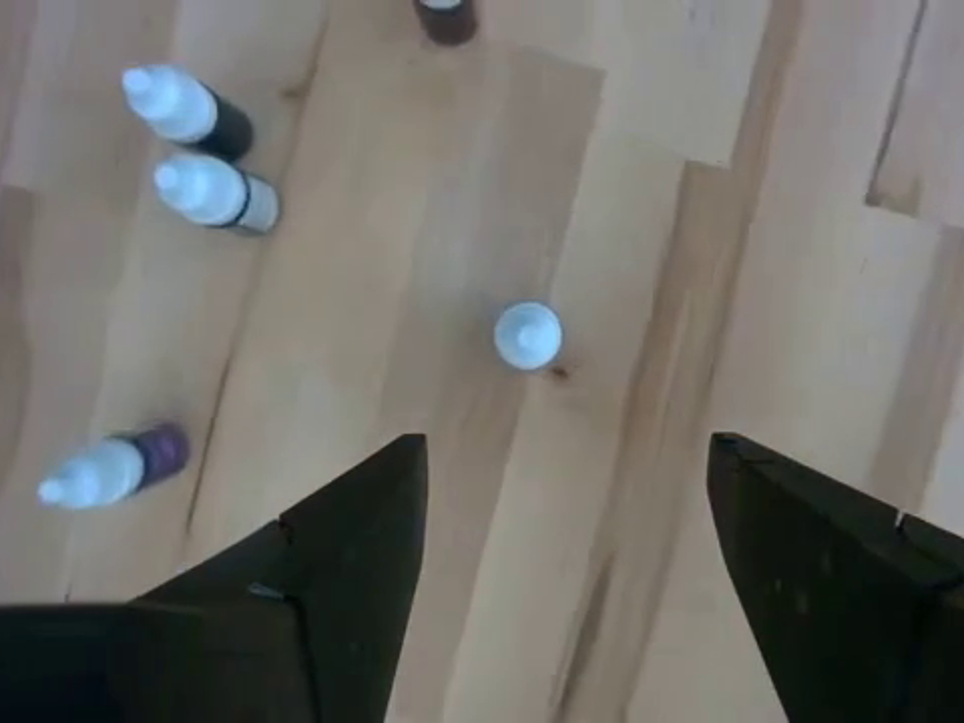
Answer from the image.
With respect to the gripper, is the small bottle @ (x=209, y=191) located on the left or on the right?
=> left
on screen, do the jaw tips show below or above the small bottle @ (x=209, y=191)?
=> below
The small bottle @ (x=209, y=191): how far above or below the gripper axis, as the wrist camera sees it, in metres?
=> 0.038 up
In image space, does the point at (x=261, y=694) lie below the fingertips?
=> yes
